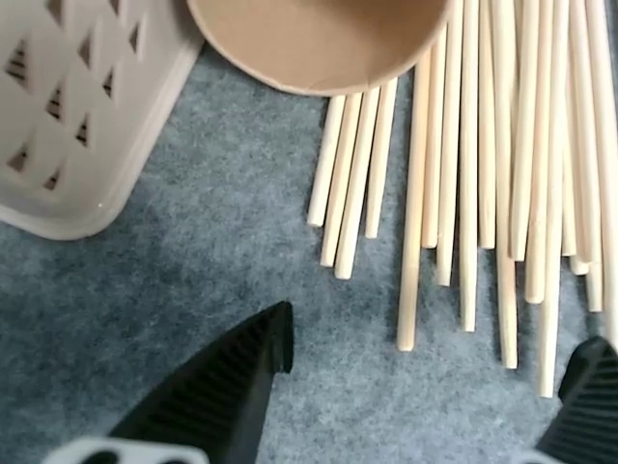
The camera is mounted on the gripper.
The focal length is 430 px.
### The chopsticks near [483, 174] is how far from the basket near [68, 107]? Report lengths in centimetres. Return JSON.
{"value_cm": 12.9}

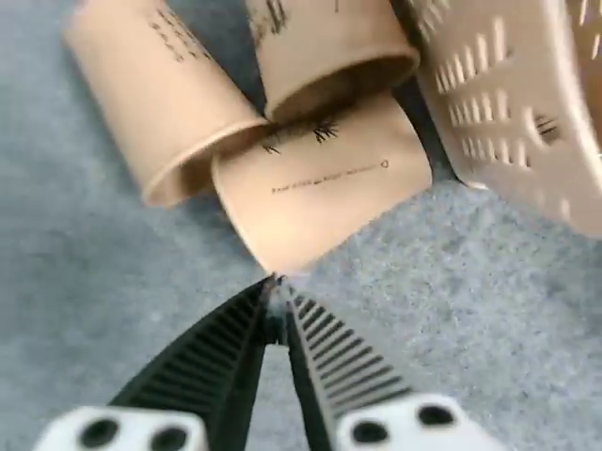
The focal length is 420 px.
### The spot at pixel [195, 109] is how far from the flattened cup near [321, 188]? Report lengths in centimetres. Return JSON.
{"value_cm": 6.4}

